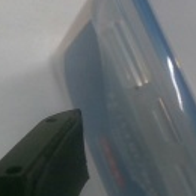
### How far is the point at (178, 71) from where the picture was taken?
3.4 in

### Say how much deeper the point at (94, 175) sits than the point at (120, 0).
1.7 in

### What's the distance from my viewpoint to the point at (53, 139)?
3.1 in

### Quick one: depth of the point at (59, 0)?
6.4 in

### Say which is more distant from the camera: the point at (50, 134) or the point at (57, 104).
The point at (57, 104)

